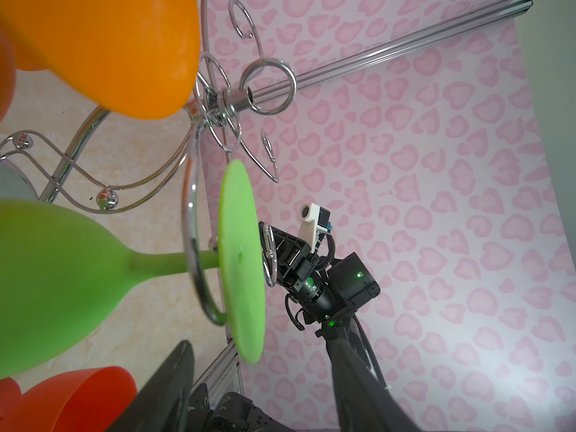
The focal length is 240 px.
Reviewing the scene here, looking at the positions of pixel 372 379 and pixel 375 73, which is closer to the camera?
pixel 372 379

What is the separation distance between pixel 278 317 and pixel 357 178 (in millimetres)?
484

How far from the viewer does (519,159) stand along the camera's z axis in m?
0.713

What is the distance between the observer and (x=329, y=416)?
75.5cm

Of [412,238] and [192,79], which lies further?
[412,238]

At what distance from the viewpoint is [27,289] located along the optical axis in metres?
0.079

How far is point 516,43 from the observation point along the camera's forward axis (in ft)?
2.329

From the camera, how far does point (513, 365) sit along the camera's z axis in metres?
0.696

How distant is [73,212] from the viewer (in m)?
0.103

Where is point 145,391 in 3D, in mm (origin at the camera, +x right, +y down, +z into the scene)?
(-40, 47, 64)

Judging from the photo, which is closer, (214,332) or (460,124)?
(214,332)

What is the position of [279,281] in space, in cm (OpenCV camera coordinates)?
(-1.6, 9.4, 37.1)

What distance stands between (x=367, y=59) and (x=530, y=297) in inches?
29.09

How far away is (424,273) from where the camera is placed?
2.426 ft

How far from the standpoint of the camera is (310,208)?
421 millimetres

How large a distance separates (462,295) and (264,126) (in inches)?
29.45

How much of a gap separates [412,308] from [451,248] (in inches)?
7.55

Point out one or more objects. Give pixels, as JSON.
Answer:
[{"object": "green wine glass", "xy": [18, 280]}]
